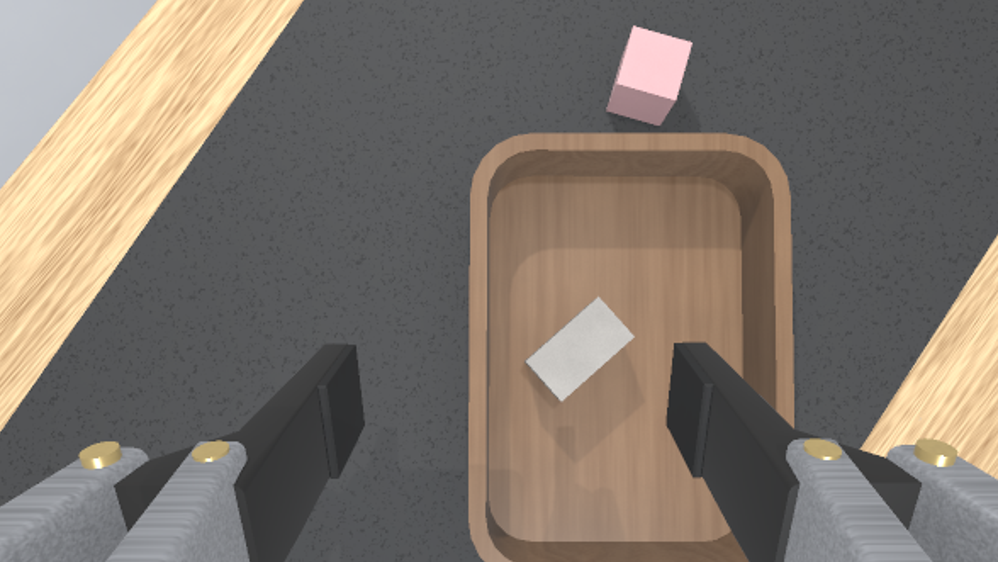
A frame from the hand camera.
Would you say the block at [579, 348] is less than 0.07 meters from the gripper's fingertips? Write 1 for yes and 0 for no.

0

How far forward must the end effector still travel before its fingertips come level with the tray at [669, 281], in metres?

about 0.164 meters

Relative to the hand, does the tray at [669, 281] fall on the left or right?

right

